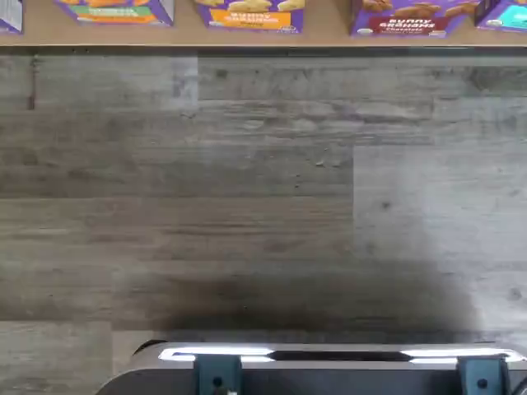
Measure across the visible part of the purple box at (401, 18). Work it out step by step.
Physical size ≈ 13.9 cm
Edge pixels: (353, 18), (464, 18)
Size in pixels = 464 - 353 = 111 px
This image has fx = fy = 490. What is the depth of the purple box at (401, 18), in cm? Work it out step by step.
Distance from the camera = focal length · physical size / size in pixels = 490 · 13.9 / 111 = 61.4 cm
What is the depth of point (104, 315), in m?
0.811
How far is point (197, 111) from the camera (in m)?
0.803
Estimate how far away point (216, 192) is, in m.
0.803
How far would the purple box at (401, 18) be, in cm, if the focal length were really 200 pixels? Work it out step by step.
Distance from the camera = focal length · physical size / size in pixels = 200 · 13.9 / 111 = 25.0 cm
